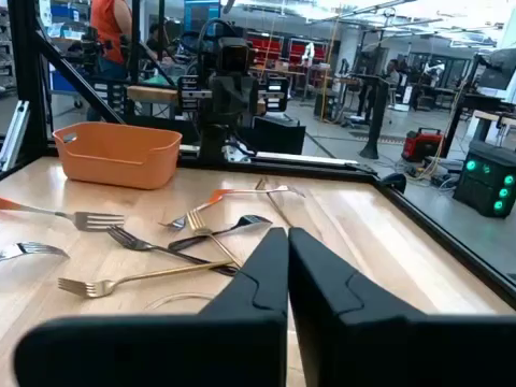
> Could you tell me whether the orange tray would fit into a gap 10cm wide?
No.
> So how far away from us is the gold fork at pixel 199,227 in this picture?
49.9cm.
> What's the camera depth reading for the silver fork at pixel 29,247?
36.6cm.
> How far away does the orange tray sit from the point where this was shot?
70.5cm.
